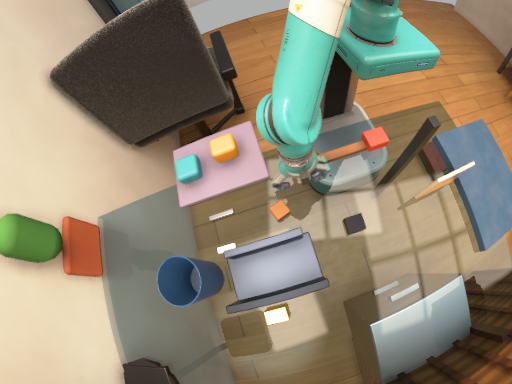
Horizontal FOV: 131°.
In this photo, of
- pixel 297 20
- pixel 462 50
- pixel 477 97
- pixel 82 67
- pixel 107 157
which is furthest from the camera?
pixel 462 50

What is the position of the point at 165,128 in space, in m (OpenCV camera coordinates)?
(-0.397, -0.278, 0.905)

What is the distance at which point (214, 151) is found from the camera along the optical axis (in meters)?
0.495

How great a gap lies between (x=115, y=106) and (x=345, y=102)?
1009mm

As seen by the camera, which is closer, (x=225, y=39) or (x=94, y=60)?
(x=94, y=60)

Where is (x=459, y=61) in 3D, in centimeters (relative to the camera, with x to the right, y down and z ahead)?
(207.2, -132.9, 132.8)

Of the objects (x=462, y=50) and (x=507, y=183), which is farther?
(x=462, y=50)

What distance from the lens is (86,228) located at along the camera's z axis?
50.8cm

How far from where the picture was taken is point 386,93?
1.360 metres

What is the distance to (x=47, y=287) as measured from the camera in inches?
12.81

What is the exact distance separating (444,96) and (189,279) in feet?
6.887

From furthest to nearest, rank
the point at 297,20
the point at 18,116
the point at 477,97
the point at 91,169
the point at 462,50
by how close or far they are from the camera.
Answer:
1. the point at 462,50
2. the point at 477,97
3. the point at 91,169
4. the point at 18,116
5. the point at 297,20

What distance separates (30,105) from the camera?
36.8cm

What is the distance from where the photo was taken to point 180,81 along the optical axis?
669 mm

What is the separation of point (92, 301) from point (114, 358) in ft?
0.575

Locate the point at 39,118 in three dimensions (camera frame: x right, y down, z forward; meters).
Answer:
(-0.621, -0.211, 0.405)

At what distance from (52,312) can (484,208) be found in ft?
3.465

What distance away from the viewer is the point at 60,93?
49.5 centimetres

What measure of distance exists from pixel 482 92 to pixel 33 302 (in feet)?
9.865

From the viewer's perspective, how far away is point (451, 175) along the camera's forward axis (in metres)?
0.320

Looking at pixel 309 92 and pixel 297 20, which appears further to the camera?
pixel 309 92

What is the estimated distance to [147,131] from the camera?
833 millimetres

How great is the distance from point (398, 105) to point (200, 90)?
4.524 feet
